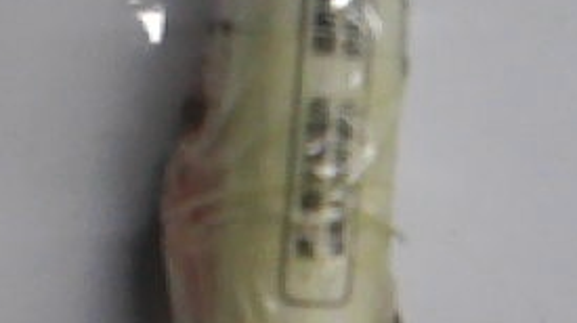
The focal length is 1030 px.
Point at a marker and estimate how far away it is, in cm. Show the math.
Pixel: (280, 181)
Edge pixels: (173, 302), (396, 311)
Size in pixels = √((396 − 173)² + (311 − 302)²) = 223 px
True size ≈ 1.9 cm
Depth = focal length × true size / size in pixels = 1030 × 1.9 / 223 = 8.8 cm
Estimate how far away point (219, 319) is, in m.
0.086
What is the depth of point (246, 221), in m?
0.083
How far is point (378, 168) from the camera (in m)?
0.085
